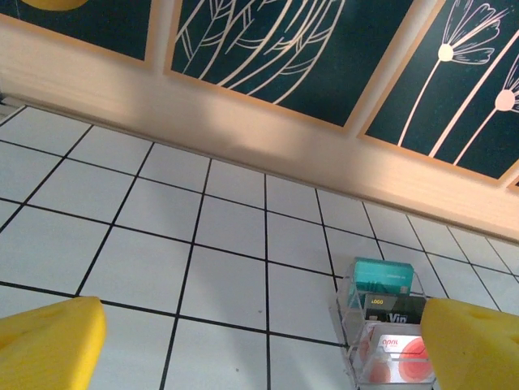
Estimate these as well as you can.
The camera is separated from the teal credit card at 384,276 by 38.1 cm.
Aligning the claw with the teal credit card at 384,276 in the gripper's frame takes 14.9 cm to the right and 18.2 cm down.
